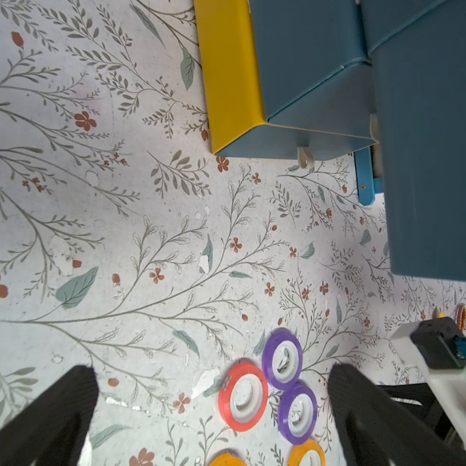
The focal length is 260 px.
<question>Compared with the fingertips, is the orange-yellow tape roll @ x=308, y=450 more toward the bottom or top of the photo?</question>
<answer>Bottom</answer>
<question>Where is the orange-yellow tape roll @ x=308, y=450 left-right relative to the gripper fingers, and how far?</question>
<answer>Right 10.0 cm</answer>
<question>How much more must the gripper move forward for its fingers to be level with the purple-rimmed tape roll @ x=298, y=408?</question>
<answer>11.0 cm</answer>
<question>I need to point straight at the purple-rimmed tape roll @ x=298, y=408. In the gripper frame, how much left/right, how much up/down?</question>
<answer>Right 8.7 cm / down 20.4 cm</answer>
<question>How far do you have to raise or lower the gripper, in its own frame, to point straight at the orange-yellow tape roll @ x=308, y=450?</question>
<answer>Down 24.6 cm</answer>
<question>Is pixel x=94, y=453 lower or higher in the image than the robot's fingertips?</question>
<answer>Lower</answer>
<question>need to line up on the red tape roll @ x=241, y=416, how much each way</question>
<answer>Right 2.1 cm / down 17.0 cm</answer>
